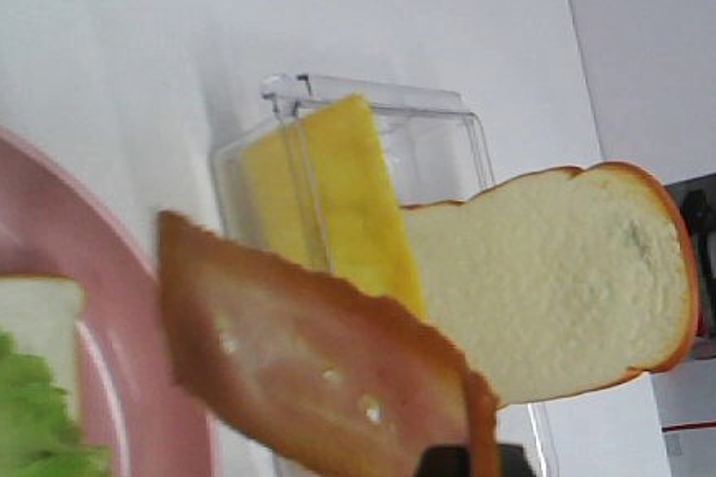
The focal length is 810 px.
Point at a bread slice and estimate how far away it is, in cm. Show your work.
Pixel: (560, 276)
Opposite edges: (531, 173), (585, 389)
Size in the image = sqrt((585 - 531)**2 + (389 - 173)**2) = 223 px
Actual size ~ 10.0 cm
Depth = focal length * actual size / size in the image = 810 * 10.0 / 223 = 36.3 cm
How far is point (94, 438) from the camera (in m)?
0.243
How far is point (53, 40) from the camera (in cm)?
27.1
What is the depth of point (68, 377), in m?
0.224
